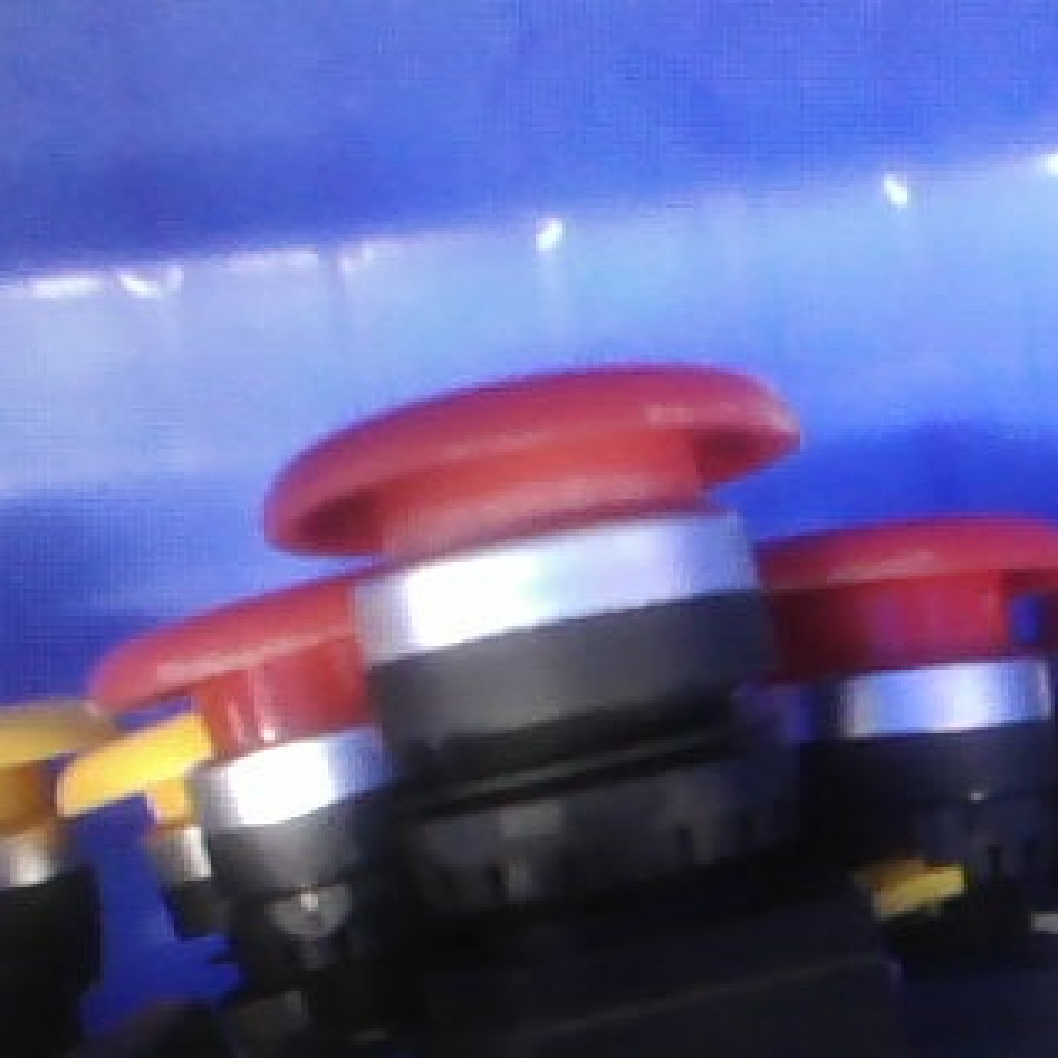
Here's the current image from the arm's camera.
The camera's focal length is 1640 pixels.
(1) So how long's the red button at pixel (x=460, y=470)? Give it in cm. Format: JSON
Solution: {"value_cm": 3.6}
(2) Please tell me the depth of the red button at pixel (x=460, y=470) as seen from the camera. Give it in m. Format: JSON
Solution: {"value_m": 0.107}
